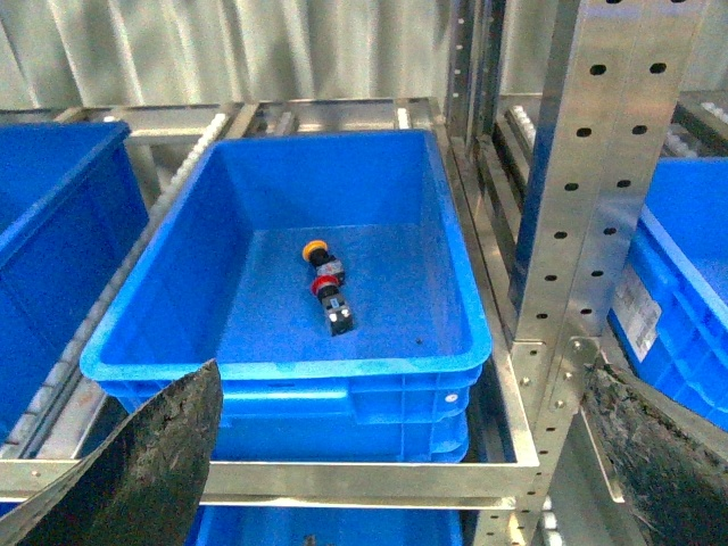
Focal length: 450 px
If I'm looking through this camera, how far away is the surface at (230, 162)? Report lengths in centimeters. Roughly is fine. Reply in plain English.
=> From the viewpoint of this photo, the surface at (230, 162) is 70 cm away.
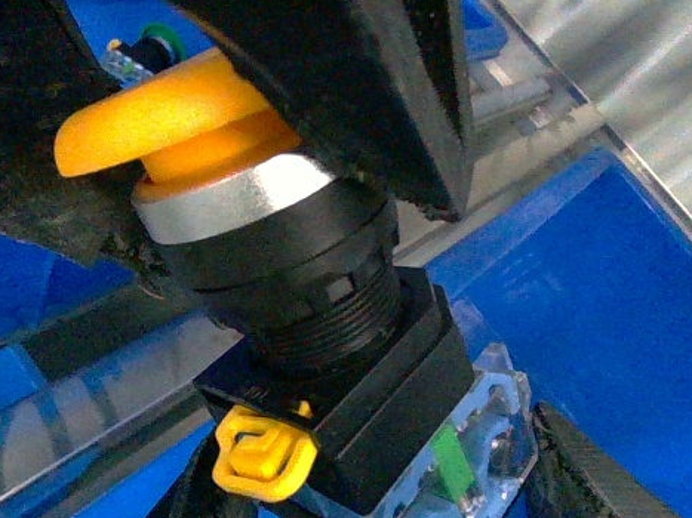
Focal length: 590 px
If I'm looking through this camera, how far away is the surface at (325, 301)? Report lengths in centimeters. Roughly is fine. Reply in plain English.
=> From the viewpoint of this photo, the surface at (325, 301) is 7 cm away.
